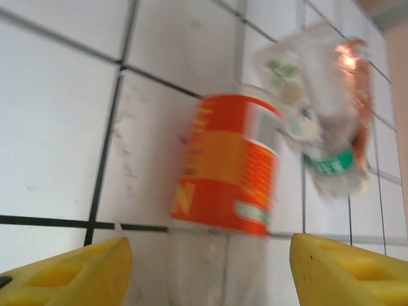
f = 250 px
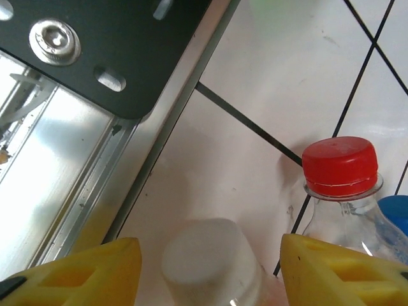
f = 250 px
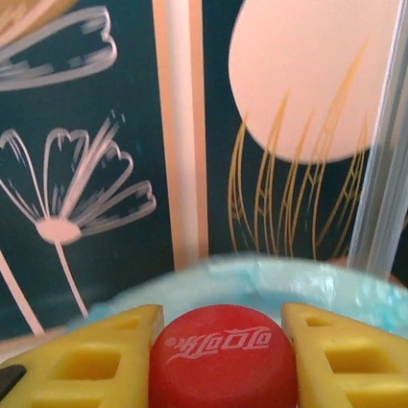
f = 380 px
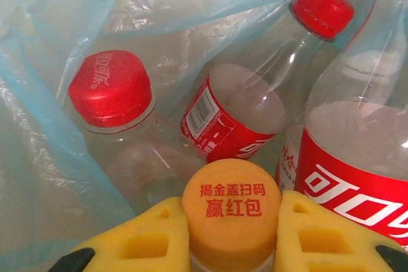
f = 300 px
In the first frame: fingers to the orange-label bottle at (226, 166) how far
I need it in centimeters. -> 4.9cm.
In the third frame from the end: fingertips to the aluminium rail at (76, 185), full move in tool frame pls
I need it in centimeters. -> 4.9cm left, then 2.2cm up, then 0.9cm forward.
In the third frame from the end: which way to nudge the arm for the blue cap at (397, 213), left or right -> Right.
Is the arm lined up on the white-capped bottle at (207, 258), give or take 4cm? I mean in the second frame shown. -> Yes.
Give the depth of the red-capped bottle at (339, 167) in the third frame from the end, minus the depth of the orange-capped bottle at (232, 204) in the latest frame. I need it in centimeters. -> 2.4cm.
